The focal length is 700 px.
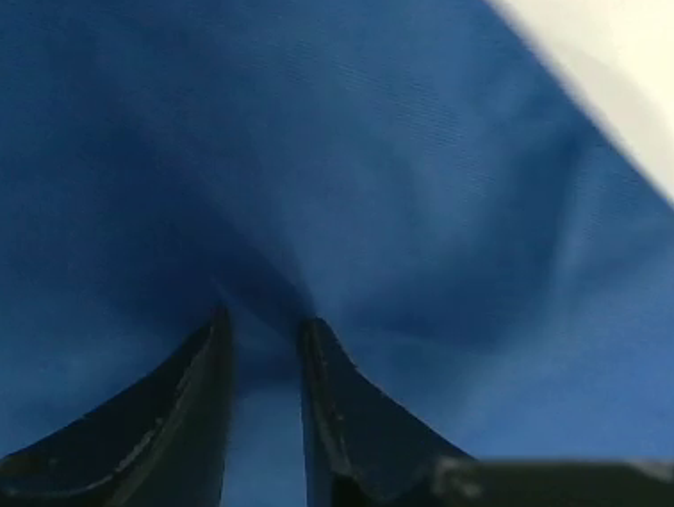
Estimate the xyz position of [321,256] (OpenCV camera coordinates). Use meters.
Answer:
(-0.003, 0.001, 0.148)

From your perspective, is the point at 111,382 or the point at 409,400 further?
the point at 409,400

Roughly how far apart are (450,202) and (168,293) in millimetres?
62

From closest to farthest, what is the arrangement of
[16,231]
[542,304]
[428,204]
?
[16,231]
[428,204]
[542,304]

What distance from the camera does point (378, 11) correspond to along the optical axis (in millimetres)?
125

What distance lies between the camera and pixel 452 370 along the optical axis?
17.6 centimetres

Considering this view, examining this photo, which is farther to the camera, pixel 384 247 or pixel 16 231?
pixel 384 247

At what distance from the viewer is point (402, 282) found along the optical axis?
15.8 centimetres

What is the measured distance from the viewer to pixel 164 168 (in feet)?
0.422

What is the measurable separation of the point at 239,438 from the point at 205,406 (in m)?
0.067

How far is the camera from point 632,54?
0.477ft

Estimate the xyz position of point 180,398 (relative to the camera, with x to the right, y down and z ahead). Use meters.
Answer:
(-0.021, 0.020, 0.095)

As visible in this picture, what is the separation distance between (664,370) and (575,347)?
0.126ft

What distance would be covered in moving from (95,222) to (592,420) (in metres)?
0.152

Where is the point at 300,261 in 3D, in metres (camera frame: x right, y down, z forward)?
(-0.008, 0.002, 0.147)

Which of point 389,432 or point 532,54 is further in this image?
point 532,54

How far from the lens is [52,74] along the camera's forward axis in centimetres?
11.5

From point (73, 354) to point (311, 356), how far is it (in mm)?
58

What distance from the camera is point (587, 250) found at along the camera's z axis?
0.552 feet

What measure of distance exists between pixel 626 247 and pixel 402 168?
6.6 centimetres

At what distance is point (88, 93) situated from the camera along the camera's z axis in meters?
0.119

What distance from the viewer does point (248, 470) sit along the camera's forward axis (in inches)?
6.87

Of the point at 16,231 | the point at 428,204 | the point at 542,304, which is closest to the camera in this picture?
the point at 16,231
